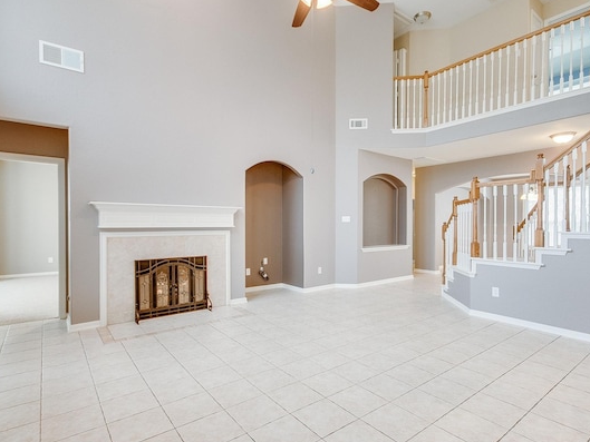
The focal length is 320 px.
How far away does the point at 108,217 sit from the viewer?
4012 millimetres

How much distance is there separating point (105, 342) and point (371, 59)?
20.7 ft

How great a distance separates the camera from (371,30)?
6.26m

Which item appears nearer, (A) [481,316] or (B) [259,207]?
(A) [481,316]

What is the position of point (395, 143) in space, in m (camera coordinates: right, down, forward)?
(1.96, -1.52, 6.21)

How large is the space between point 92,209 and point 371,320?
3.73 meters

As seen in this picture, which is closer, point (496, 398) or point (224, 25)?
point (496, 398)

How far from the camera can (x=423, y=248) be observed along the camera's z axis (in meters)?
8.42

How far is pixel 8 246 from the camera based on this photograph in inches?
294

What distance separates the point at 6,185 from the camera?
7503 millimetres

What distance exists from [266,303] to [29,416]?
323cm

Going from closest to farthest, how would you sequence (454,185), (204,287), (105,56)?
1. (105,56)
2. (204,287)
3. (454,185)

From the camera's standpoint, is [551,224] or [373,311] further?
[551,224]

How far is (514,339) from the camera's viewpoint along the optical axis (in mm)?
3403

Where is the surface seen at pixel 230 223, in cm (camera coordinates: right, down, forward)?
(-97, 4, 496)

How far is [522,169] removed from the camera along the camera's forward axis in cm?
647

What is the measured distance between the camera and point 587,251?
3.39m

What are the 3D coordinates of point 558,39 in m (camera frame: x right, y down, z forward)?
(4.95, -3.42, 5.87)

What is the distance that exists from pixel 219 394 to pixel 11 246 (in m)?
7.72

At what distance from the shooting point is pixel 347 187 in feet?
20.5

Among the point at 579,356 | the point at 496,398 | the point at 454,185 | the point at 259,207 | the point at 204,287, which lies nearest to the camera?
the point at 496,398

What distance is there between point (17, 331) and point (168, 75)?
12.0ft

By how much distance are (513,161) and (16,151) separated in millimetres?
8446
